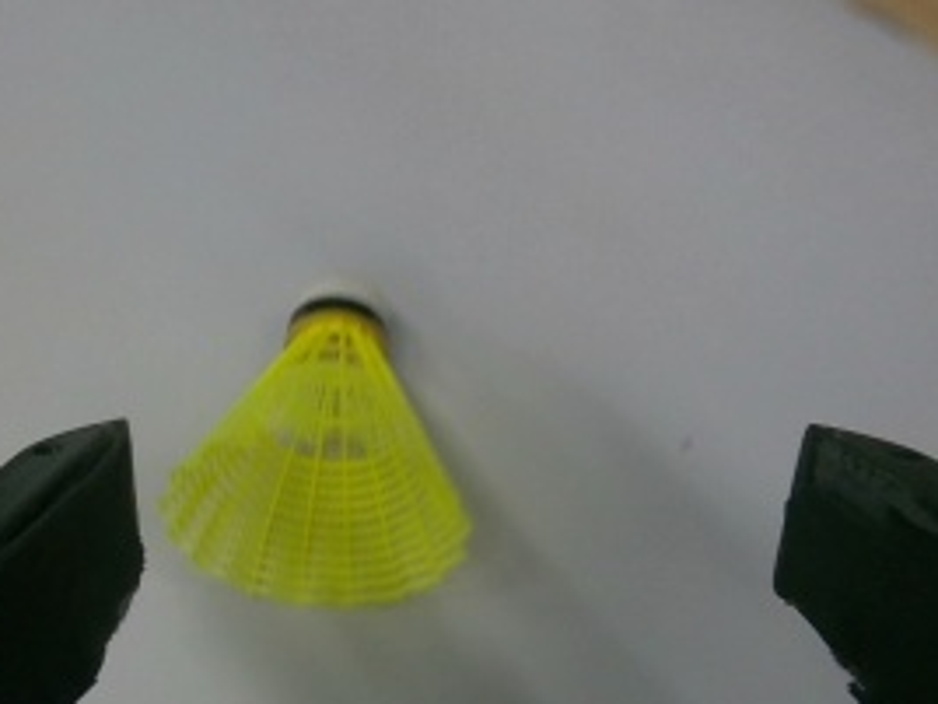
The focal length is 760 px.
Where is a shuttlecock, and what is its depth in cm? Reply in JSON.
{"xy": [320, 467], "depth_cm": 19.1}
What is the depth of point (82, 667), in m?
0.078
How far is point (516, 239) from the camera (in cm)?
22.9
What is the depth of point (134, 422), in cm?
20.4
